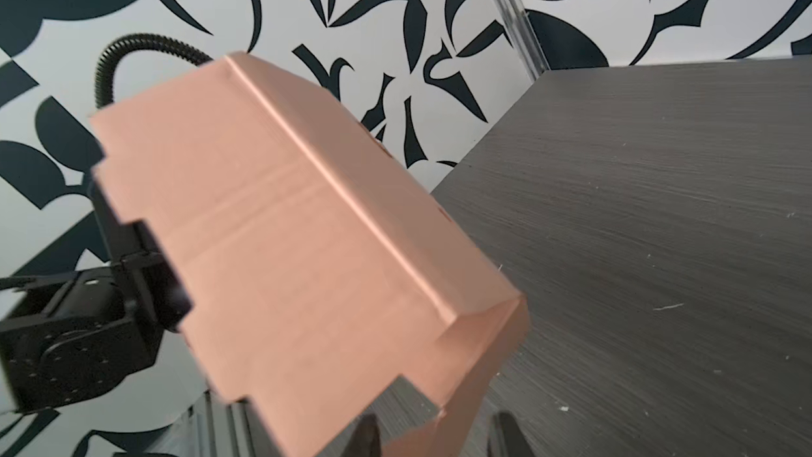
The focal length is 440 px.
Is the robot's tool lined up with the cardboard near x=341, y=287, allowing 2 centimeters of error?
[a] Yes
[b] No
[b] No
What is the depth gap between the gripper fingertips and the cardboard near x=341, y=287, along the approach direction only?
0.6 inches
